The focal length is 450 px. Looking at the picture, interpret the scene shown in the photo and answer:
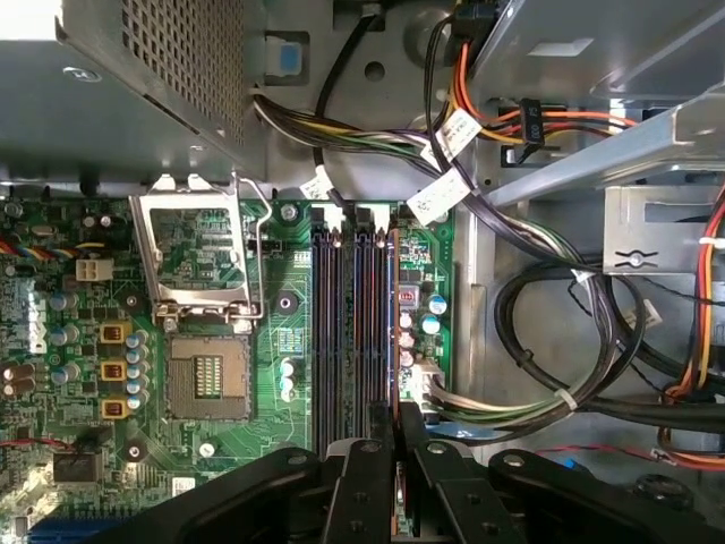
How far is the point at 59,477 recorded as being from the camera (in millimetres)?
220

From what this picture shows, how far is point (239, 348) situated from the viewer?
21.6 centimetres

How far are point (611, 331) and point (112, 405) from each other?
223mm

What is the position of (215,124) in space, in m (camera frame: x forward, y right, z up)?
(0.146, -0.048, 0.050)

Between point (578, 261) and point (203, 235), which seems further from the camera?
point (203, 235)

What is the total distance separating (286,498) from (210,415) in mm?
135

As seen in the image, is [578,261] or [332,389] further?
[332,389]

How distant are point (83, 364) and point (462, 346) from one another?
0.620 feet

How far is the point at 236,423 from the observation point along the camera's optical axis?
22.0cm

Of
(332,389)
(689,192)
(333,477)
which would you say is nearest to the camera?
(333,477)

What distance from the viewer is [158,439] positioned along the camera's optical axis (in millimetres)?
221

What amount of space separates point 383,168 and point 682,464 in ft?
0.633

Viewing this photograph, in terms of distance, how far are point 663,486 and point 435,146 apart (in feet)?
0.624

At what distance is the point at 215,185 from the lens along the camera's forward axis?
18.9 cm

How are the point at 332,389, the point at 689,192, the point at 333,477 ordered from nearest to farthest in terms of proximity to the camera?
the point at 333,477
the point at 689,192
the point at 332,389

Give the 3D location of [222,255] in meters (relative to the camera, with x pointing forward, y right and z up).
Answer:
(0.216, -0.068, 0.010)

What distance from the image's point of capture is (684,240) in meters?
0.172

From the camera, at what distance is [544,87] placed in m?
0.191

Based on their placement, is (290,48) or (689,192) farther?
(290,48)

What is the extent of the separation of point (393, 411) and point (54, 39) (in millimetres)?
140

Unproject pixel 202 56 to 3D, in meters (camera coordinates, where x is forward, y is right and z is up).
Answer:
(0.133, -0.048, 0.066)

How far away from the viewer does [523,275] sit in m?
0.224

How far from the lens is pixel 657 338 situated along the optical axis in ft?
0.737
